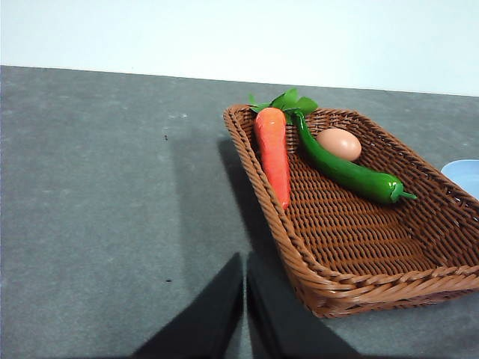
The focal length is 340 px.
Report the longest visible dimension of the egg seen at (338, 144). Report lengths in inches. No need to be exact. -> 2 inches
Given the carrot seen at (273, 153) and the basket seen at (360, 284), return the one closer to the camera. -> The basket
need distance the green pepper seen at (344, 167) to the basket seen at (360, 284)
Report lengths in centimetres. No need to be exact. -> 20 centimetres
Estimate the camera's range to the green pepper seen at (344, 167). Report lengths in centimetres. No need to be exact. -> 38 centimetres
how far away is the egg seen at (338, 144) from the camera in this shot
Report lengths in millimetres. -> 417 millimetres
